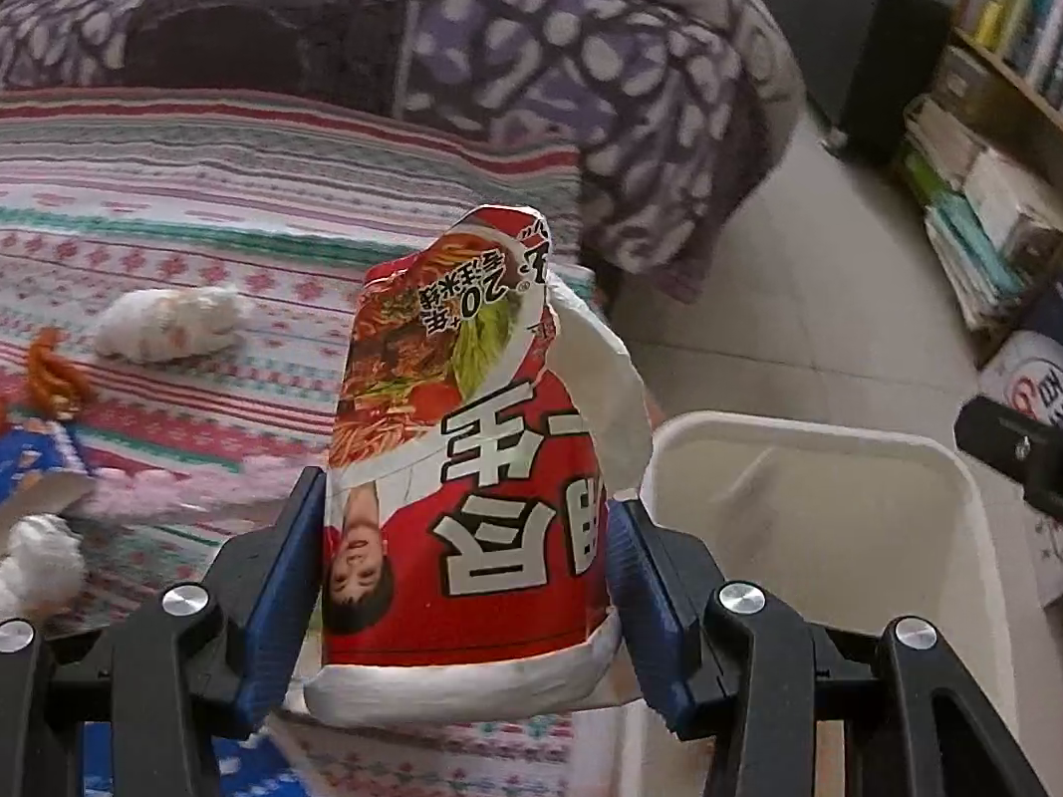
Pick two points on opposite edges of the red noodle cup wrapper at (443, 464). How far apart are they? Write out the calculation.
Real size ~ 4.6 cm
Edges: (326, 469), (596, 458)
Size in pixels = sqrt((596 - 326)**2 + (469 - 458)**2) = 270 px
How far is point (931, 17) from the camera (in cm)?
73.5
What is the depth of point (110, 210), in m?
0.353
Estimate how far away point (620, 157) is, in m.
0.433
